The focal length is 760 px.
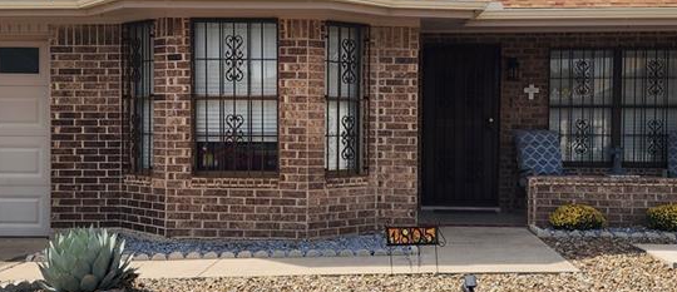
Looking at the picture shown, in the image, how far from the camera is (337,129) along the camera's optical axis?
7904mm

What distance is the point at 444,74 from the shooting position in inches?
396

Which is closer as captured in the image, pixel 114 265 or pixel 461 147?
pixel 114 265

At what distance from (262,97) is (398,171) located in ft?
5.52

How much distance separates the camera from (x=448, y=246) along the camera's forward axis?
757cm

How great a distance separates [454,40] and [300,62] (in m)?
3.06

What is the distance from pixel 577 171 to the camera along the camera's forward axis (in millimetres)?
9890

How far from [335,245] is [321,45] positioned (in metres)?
1.95

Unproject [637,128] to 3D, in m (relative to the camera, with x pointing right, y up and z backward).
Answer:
(3.82, 0.23, -9.91)

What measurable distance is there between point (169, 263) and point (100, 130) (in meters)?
2.07

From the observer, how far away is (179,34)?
7.36 m

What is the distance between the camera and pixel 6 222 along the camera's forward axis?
849cm

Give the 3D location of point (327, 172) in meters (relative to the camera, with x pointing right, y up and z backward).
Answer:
(-0.11, -0.27, -7.82)

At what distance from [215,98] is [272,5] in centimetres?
114

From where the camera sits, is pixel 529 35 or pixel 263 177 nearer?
pixel 263 177

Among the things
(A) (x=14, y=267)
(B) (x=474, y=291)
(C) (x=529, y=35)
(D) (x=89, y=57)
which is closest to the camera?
(B) (x=474, y=291)

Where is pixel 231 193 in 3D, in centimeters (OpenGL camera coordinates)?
(-107, -47, -760)

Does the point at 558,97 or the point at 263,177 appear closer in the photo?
the point at 263,177

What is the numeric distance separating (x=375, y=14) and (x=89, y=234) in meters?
3.57

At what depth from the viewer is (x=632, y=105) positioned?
9875mm

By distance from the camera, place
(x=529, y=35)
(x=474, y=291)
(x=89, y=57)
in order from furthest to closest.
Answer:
(x=529, y=35)
(x=89, y=57)
(x=474, y=291)

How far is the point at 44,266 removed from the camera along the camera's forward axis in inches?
216

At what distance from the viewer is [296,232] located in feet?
24.8
